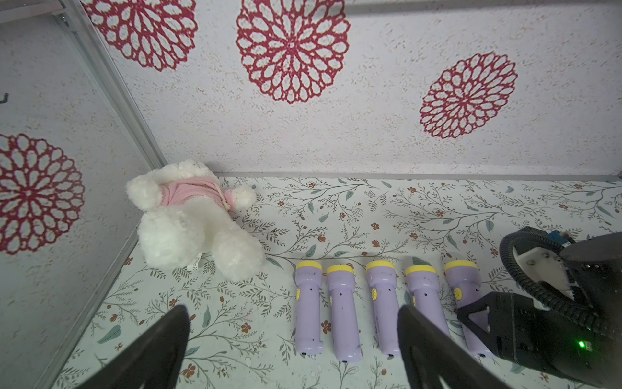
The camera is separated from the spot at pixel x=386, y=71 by 41.5 centimetres.
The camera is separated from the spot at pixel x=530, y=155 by 50.7 centimetres.
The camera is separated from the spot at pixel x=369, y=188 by 52.0 centimetres.
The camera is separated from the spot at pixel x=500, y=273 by 37.8 centimetres.
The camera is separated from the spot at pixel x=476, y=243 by 41.4 centimetres.
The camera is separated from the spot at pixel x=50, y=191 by 36.7 centimetres.
